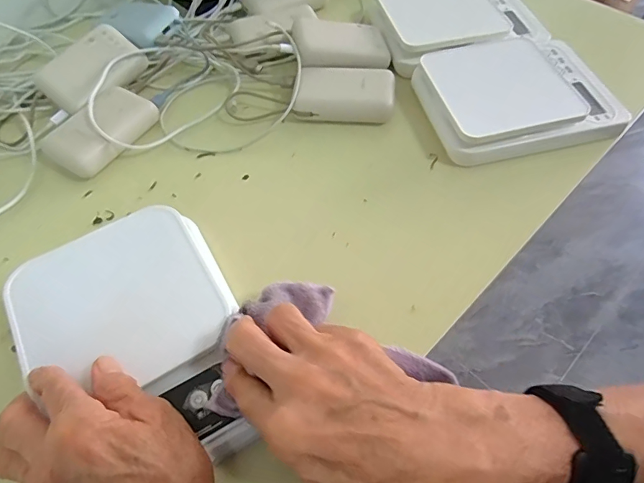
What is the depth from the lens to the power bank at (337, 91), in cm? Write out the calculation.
Opposite edges: (297, 93), (395, 97)
Actual span across the view ≈ 10.0 cm
Span in the image = √((395 − 297)² + (97 − 93)²) = 98 px
Focal length ≈ 430 px
Distance = focal length × actual span / span in the image = 430 × 10.0 / 98 = 43.9 cm
